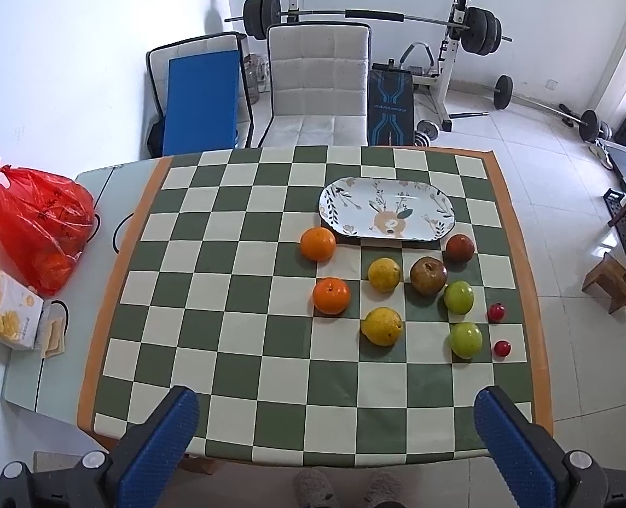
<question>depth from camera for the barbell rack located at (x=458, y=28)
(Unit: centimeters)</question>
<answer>roughly 153.2 centimeters</answer>
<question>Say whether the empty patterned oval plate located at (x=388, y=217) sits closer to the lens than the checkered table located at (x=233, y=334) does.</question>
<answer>no</answer>
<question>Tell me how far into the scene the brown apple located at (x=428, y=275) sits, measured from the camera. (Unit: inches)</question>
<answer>roughly 20.7 inches</answer>
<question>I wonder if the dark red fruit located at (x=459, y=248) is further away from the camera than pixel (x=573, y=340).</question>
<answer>no</answer>
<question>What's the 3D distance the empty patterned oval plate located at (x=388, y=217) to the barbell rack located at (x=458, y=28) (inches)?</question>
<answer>roughly 67.4 inches</answer>
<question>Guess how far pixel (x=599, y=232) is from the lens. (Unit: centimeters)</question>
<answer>roughly 148.9 centimeters</answer>
